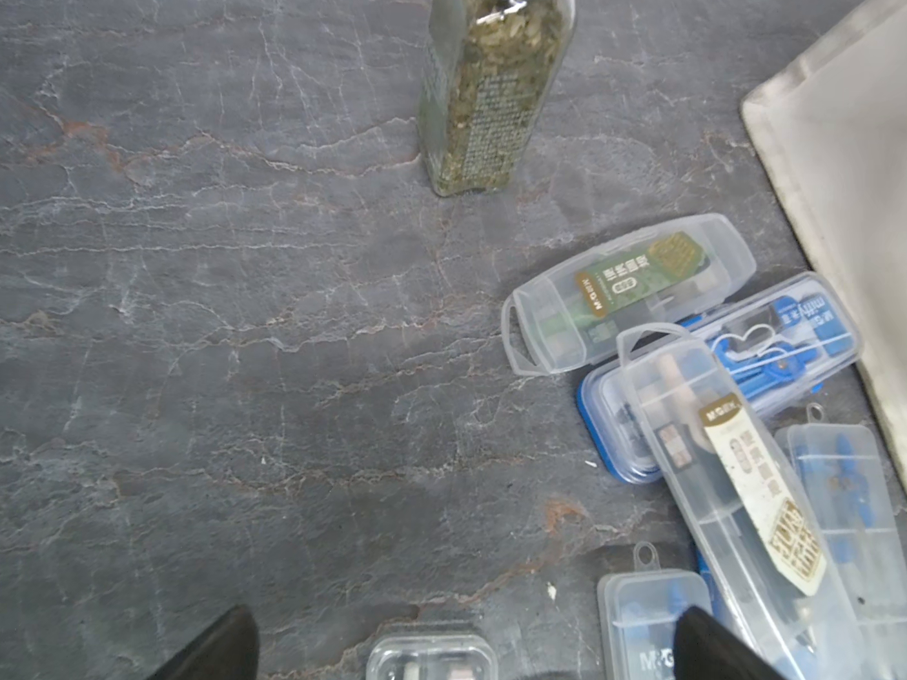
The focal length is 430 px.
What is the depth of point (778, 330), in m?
0.217
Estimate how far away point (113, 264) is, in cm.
17.4
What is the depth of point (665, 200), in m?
0.244
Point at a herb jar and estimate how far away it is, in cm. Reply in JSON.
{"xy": [499, 30], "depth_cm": 14.0}
